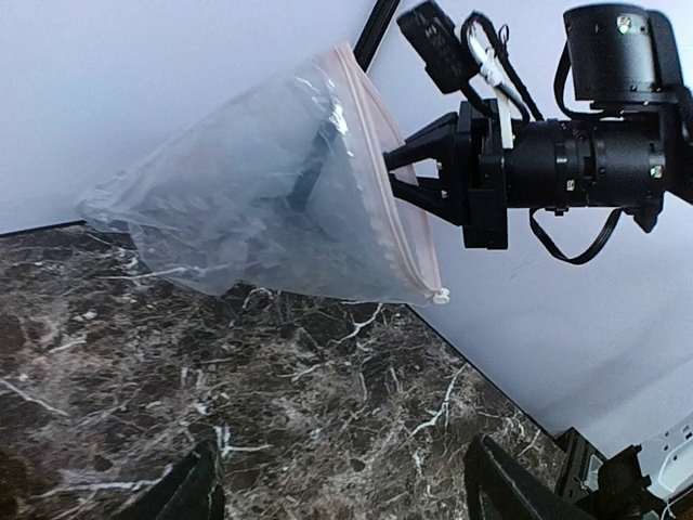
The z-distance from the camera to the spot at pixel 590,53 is 6.0 in.
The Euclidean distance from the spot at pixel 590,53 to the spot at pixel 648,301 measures 18.2 in.
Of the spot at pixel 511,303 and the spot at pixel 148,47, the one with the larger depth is the spot at pixel 511,303.
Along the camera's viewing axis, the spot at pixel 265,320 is 18.2 in out.
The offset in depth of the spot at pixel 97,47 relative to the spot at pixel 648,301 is -3.5 in.
